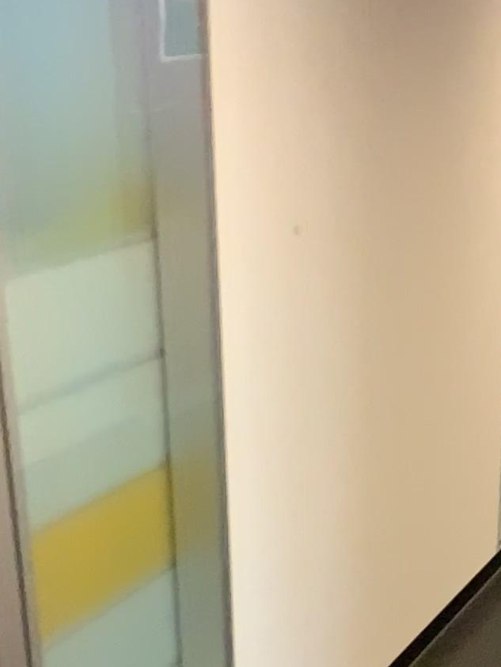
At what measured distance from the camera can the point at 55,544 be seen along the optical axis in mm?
1722

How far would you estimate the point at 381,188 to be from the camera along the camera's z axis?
2271mm

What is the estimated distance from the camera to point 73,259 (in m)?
1.72

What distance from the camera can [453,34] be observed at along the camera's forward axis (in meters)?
2.45

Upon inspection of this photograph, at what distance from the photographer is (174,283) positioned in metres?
1.88

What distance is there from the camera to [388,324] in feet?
7.74

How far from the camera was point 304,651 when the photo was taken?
2235 mm

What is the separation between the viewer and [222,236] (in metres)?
1.84

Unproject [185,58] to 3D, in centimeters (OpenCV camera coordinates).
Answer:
(-9, -37, 179)

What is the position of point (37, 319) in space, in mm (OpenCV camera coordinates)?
(-276, -17, 1668)

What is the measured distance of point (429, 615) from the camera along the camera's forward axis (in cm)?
274
